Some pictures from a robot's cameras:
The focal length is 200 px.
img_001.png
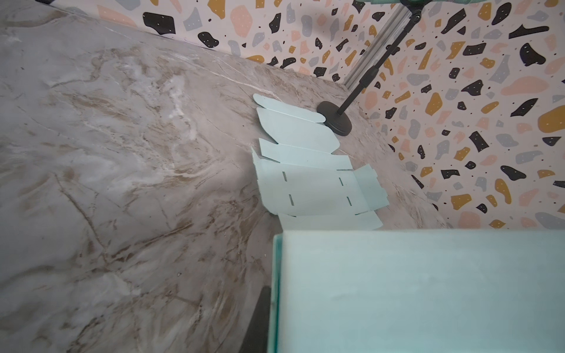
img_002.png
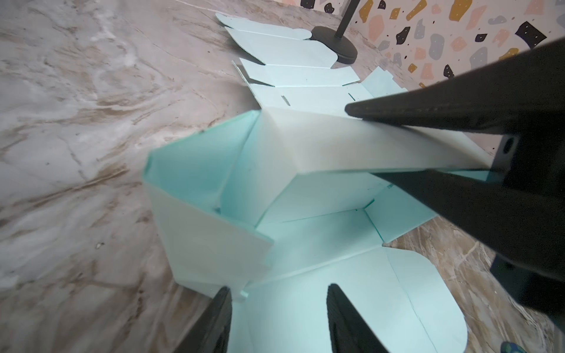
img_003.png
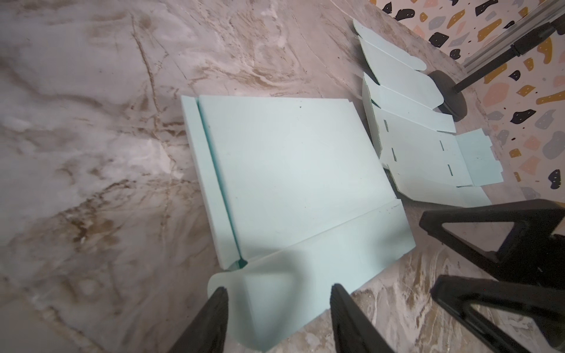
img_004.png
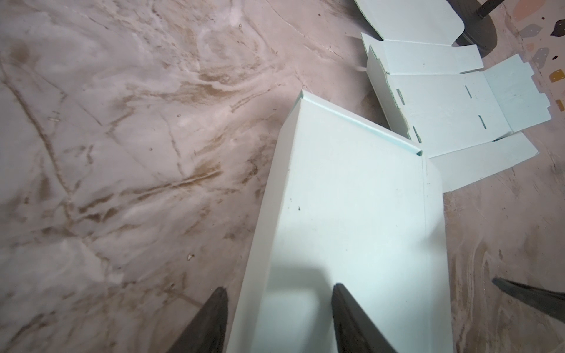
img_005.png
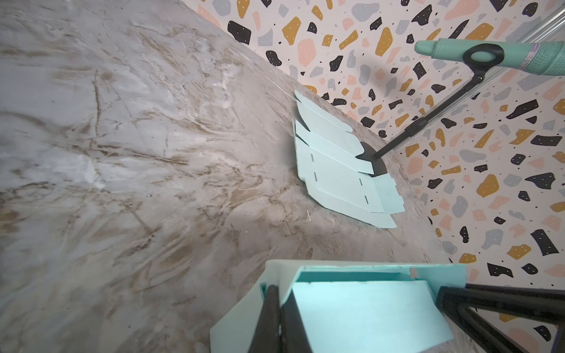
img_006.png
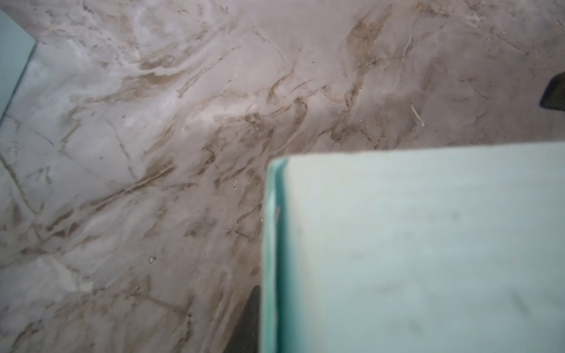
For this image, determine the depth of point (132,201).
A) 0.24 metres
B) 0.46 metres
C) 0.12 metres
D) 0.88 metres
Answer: C) 0.12 metres
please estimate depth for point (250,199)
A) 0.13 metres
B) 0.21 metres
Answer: A) 0.13 metres
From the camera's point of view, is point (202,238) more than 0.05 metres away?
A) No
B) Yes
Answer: B) Yes
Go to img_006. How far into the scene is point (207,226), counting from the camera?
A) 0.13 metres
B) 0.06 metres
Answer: A) 0.13 metres
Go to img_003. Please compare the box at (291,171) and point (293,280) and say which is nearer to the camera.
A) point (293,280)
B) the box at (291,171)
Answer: A) point (293,280)
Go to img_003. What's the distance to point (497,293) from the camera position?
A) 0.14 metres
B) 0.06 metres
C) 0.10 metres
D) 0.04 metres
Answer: C) 0.10 metres
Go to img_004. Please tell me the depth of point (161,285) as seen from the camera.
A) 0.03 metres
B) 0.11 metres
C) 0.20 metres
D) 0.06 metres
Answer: B) 0.11 metres
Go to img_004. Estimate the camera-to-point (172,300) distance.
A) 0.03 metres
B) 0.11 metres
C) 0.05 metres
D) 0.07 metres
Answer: B) 0.11 metres
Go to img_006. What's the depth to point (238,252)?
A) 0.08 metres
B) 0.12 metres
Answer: B) 0.12 metres
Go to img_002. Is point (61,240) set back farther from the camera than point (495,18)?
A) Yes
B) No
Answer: B) No
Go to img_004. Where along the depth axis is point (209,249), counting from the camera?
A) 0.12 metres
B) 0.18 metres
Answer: A) 0.12 metres
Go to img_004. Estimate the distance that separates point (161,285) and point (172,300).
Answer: 0.01 metres
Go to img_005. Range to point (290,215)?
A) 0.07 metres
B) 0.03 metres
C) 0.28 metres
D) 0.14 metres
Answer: C) 0.28 metres
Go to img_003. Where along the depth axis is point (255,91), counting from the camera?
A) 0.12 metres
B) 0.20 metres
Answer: B) 0.20 metres
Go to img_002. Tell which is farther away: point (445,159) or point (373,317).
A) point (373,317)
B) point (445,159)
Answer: A) point (373,317)
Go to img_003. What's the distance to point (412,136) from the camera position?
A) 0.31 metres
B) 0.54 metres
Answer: A) 0.31 metres
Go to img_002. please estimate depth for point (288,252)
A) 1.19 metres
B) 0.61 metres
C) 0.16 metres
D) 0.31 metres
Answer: C) 0.16 metres
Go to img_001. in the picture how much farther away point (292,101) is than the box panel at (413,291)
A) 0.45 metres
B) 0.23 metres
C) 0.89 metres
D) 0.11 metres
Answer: A) 0.45 metres
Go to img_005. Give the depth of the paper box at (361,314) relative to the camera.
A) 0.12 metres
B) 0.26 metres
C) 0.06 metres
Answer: A) 0.12 metres
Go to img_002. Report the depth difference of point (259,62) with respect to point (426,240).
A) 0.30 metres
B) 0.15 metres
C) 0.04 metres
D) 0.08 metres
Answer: D) 0.08 metres
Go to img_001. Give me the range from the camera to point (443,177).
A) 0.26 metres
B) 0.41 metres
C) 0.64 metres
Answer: C) 0.64 metres
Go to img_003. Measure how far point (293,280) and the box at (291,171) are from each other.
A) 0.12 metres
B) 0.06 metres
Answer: B) 0.06 metres
